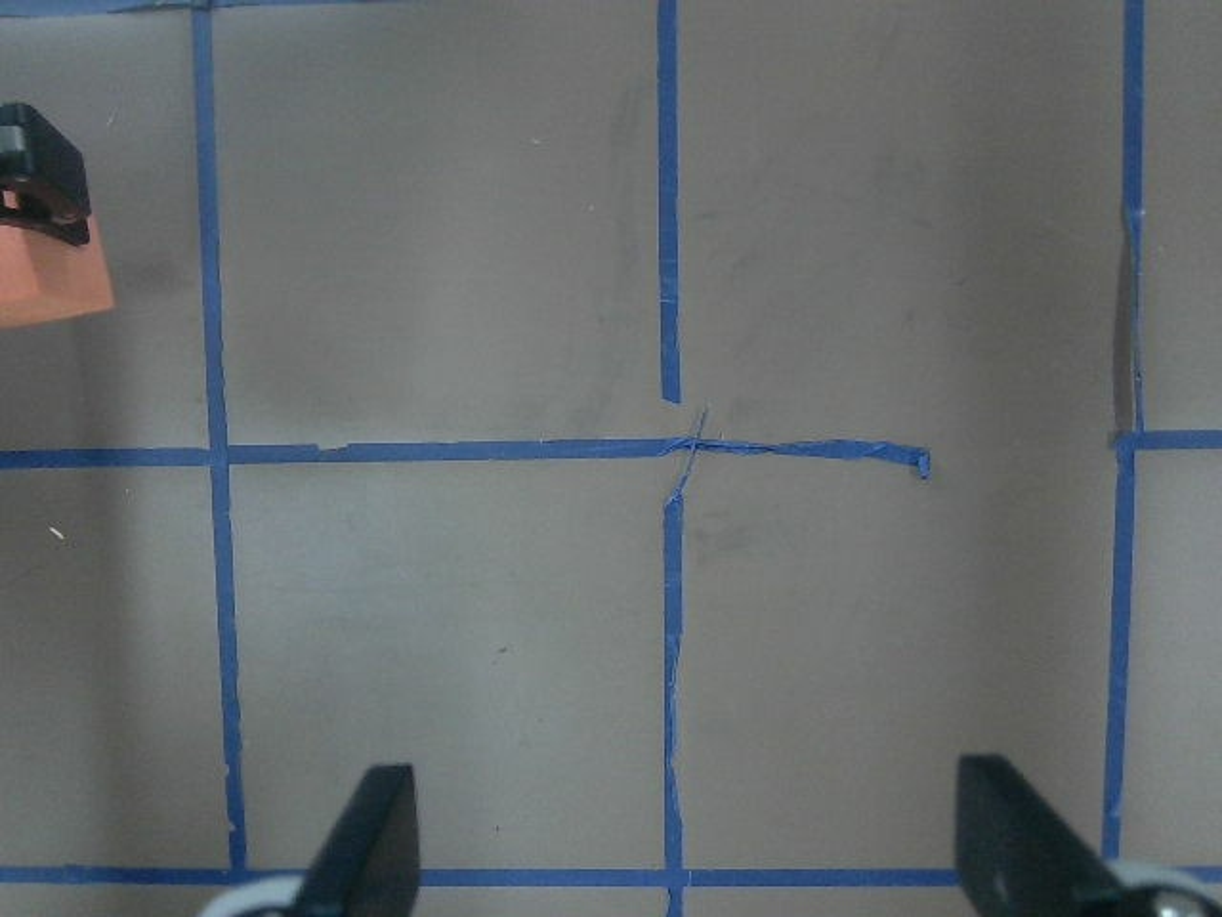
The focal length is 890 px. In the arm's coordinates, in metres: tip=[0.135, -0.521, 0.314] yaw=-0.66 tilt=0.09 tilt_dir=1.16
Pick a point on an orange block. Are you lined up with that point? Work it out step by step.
Orange block: pixel (52, 281)
Where the gripper would land: (657, 560)
Offset right in the picture ≈ -0.256 m
Offset up in the picture ≈ 0.136 m
Picture right, in the arm's axes = (cos(yaw), sin(yaw)) = (cos(-0.66), sin(-0.66)) = (0.790, -0.613)
Picture up, in the arm's axes = (-sin(yaw), cos(yaw)) = (0.613, 0.790)
Move = offset right × picture right + offset up × picture up = -0.256 × (0.790, -0.613) + 0.136 × (0.613, 0.790) = (-0.119, 0.264) m
New position = tip + move = (0.135, -0.521) + (-0.119, 0.264) = (0.016, -0.257) m
Length of the move = √((-0.119)² + 0.264²) = 0.290 m
Lined up (within 0.02 m)? 0.290 ≥ 0.02, so no
